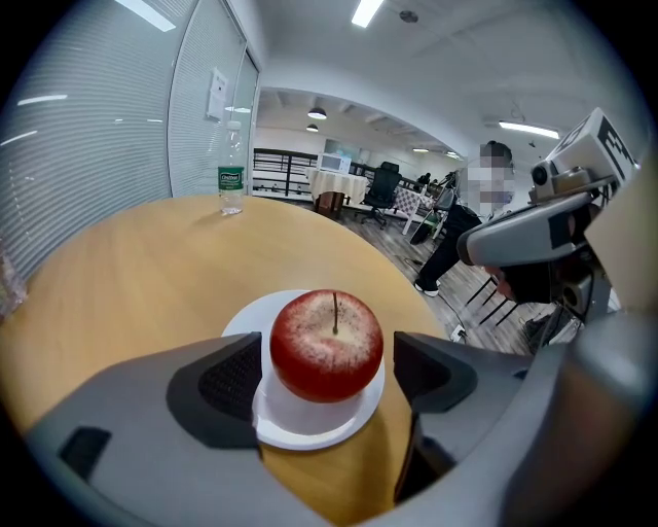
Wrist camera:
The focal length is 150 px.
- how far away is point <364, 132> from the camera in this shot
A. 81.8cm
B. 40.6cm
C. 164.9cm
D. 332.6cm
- D.
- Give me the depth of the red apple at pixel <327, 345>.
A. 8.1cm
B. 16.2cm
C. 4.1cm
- A.
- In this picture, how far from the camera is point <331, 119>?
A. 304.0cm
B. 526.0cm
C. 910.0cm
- A.
